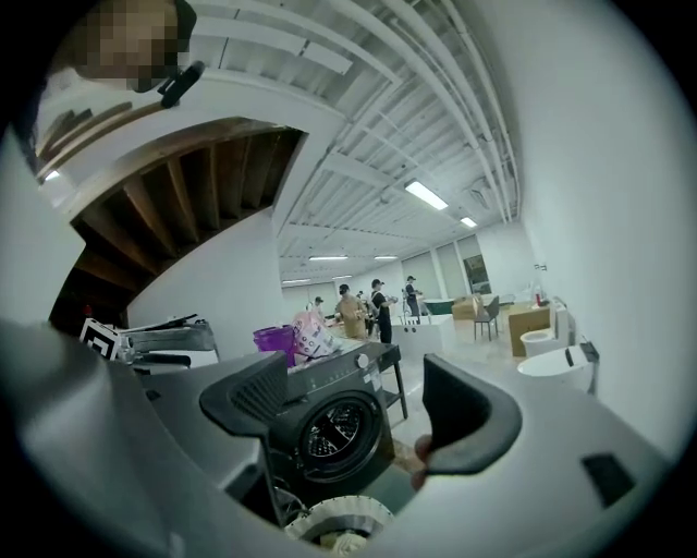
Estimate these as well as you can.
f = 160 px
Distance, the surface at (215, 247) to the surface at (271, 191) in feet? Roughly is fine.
3
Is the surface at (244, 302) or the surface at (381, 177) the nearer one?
surface at (244, 302)
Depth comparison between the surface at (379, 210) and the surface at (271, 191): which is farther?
surface at (379, 210)
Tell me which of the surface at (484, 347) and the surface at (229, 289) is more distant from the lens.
surface at (484, 347)
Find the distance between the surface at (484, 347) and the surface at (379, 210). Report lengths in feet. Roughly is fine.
10
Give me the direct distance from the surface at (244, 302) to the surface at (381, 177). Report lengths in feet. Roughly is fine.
7
